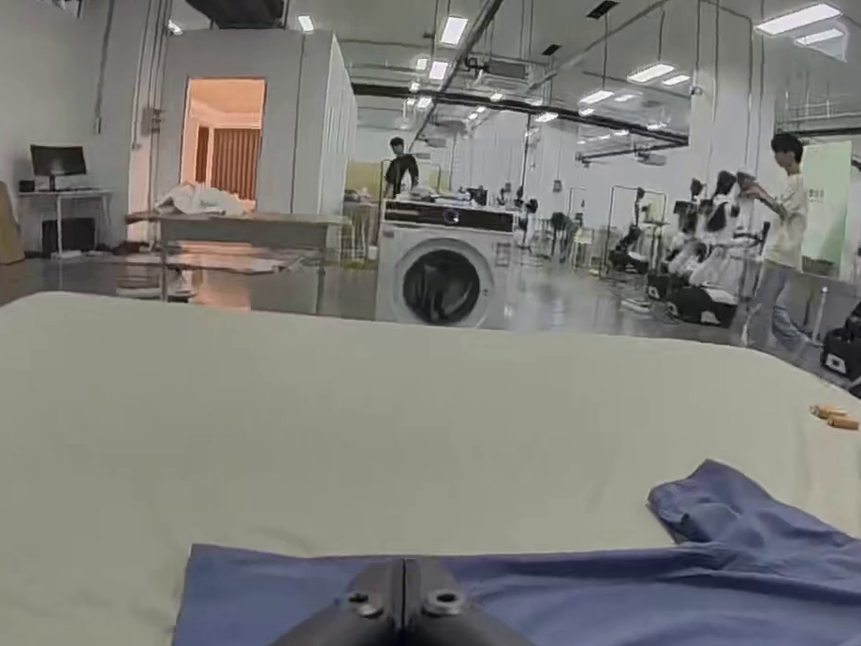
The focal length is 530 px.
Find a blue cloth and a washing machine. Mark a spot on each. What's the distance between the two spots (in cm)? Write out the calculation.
Blue cloth: pixel (759, 630), depth ≈ 32.9 cm
Washing machine: pixel (446, 256), depth ≈ 236.9 cm
Gap in the image plane ≈ 60.6 cm
Depth gap = 236.9 - 32.9 = 204.0 cm
Straight-line distance = √(gap in the image plane² + depth gap²) = √(60.6² + 204.0²) = 212.8 cm
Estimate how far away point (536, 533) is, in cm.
47.7
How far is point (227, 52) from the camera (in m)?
6.432
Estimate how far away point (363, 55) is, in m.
8.783
